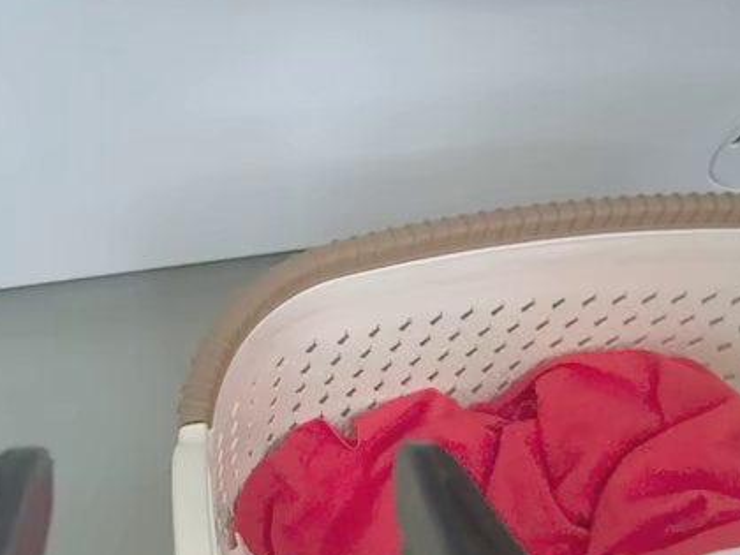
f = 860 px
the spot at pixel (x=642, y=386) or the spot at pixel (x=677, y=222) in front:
spot at pixel (x=677, y=222)
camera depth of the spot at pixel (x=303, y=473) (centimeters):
36
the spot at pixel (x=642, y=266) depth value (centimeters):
35
